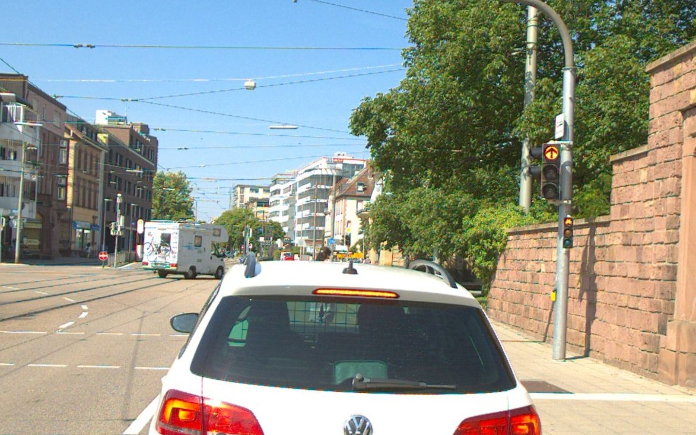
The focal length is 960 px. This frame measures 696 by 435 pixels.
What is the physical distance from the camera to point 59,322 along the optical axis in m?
18.7

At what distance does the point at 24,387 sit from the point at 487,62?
1753 cm

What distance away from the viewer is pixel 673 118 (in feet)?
40.2

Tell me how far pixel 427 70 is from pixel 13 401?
60.1 ft

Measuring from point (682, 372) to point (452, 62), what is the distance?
12.9m

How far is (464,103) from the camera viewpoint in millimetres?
23653

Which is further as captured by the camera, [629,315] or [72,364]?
[629,315]

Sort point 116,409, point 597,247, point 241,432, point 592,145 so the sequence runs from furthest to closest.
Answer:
point 592,145 > point 597,247 > point 116,409 > point 241,432

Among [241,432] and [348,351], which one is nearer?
[241,432]

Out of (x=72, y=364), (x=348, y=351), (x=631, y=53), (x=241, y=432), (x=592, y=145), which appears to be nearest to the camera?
(x=241, y=432)

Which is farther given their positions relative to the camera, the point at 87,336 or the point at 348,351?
the point at 87,336

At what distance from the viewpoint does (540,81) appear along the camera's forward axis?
1044 inches

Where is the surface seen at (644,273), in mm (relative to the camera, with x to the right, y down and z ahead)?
(3968, 721, 12965)

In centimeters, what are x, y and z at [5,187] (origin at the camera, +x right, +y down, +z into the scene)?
(-2770, -229, 7677)

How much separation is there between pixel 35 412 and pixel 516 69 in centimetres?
2058

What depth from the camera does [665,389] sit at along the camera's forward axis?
11204 millimetres

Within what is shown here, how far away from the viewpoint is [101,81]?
42.0 m

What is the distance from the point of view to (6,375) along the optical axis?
10933mm

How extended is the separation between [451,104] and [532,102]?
273 cm

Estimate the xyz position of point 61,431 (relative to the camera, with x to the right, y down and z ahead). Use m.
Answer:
(-2.33, 1.66, 7.68)

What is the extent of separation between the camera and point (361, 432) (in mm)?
3532

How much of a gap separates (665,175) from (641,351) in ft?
7.64

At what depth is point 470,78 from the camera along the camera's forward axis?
24855mm
